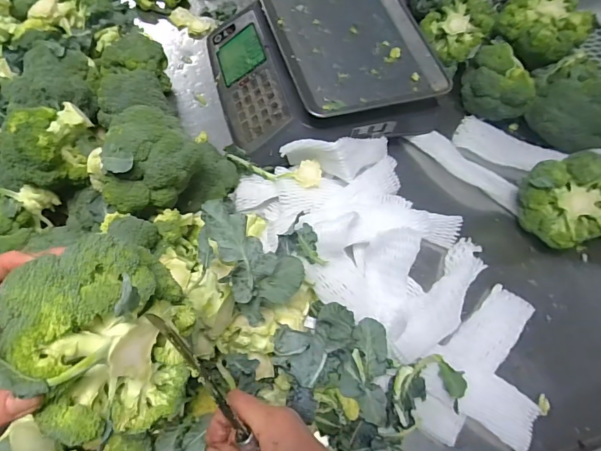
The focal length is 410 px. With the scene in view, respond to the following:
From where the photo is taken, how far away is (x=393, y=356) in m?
0.54

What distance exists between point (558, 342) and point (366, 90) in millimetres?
458

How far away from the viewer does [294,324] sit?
0.51m

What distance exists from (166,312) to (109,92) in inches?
17.08

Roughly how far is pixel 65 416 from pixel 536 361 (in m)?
0.61

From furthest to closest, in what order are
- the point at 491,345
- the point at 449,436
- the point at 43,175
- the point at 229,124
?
1. the point at 229,124
2. the point at 491,345
3. the point at 449,436
4. the point at 43,175

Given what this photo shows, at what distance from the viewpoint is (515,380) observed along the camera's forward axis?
1.926 ft

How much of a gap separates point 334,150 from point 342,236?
0.12 m

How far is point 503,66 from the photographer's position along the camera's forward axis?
658mm

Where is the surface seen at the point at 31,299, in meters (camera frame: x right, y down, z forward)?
(-0.156, 0.043, 0.224)

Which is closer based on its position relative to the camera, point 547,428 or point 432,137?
point 547,428

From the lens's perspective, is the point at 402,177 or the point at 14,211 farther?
the point at 402,177

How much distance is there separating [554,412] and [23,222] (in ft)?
2.43

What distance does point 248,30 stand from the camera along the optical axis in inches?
27.92

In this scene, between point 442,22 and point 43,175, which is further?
point 442,22

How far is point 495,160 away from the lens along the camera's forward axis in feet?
2.39

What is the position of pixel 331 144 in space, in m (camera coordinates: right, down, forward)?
(0.041, -0.113, 0.580)

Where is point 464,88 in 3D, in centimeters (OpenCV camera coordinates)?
(27.6, -23.4, 73.0)

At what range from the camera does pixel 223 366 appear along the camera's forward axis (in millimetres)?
473

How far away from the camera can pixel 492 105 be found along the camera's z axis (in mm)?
707

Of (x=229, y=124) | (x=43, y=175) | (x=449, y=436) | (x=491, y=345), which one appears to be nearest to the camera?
(x=43, y=175)

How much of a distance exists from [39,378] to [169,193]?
0.31m

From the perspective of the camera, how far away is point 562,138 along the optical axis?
678 mm
